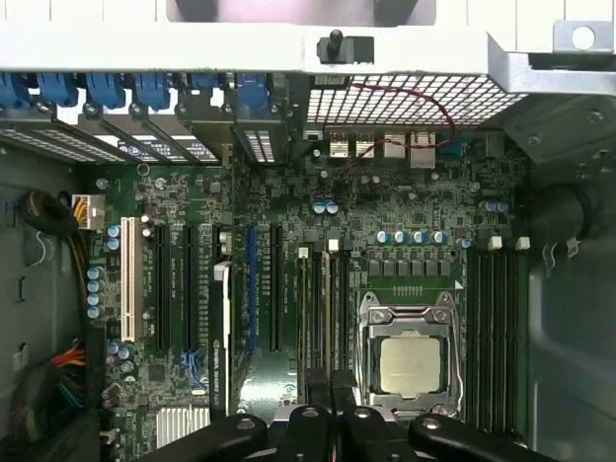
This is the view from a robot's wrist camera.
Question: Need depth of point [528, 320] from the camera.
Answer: ~29.1 cm

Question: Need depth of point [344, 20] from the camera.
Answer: ~30.1 cm

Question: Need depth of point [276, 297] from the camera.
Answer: ~28.0 cm

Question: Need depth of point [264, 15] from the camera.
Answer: ~29.9 cm

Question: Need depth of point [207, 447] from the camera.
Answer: ~9.4 cm

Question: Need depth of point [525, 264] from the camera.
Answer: ~29.1 cm

